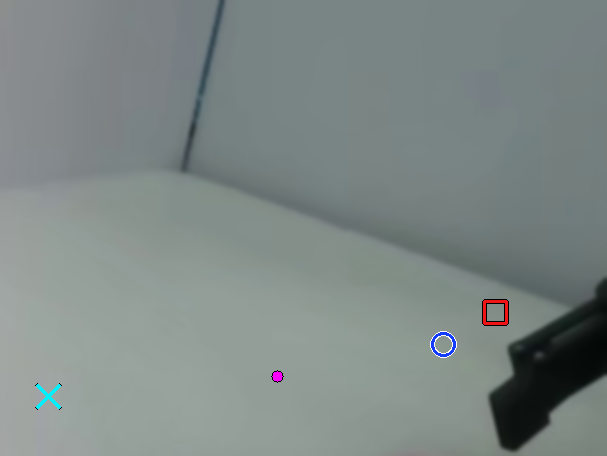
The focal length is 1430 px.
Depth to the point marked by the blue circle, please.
67.2 cm.
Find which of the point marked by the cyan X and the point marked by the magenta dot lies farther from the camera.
The point marked by the magenta dot.
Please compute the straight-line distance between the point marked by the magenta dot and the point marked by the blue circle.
12.9 cm.
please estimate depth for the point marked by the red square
75.1 cm.
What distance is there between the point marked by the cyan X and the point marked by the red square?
32.3 cm.
